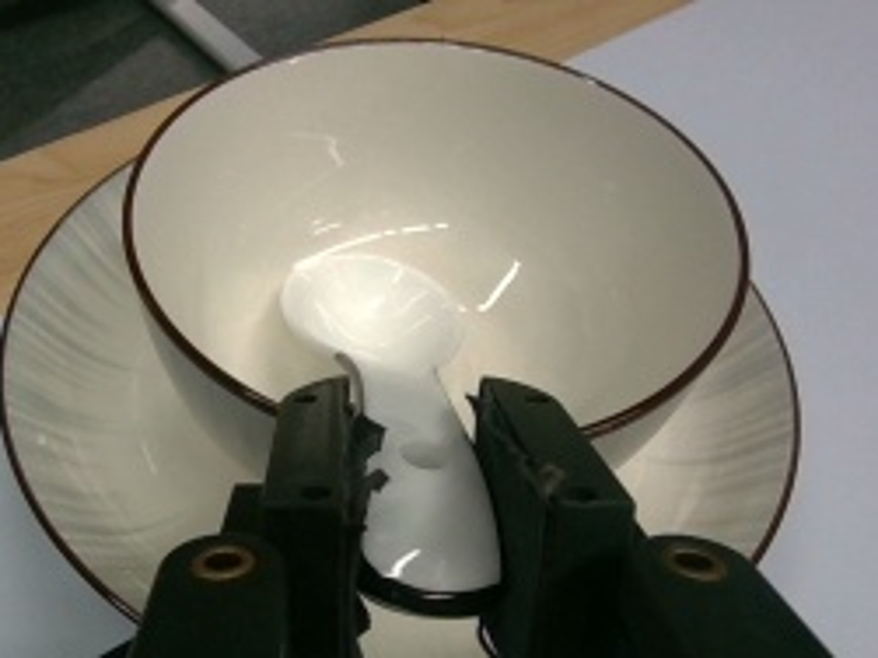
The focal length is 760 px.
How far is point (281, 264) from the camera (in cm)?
18.1
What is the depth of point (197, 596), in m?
0.066
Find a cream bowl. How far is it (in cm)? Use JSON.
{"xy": [449, 159], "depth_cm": 18.3}
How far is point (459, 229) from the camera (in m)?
0.189
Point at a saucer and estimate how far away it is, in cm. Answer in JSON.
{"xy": [124, 470], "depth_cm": 17.1}
